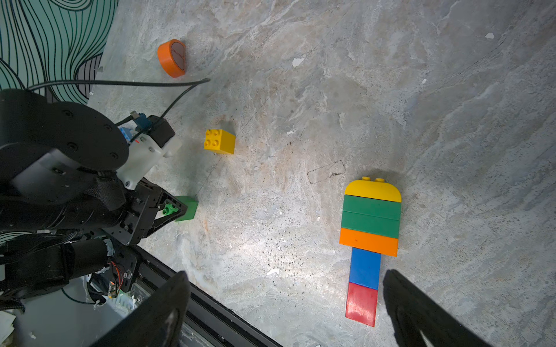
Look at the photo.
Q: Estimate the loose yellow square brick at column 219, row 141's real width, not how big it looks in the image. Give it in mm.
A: Around 49 millimetres.
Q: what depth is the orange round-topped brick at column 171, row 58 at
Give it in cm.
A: Around 38.5 centimetres.
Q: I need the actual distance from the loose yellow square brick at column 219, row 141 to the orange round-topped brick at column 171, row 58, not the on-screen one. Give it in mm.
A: Around 210 millimetres.
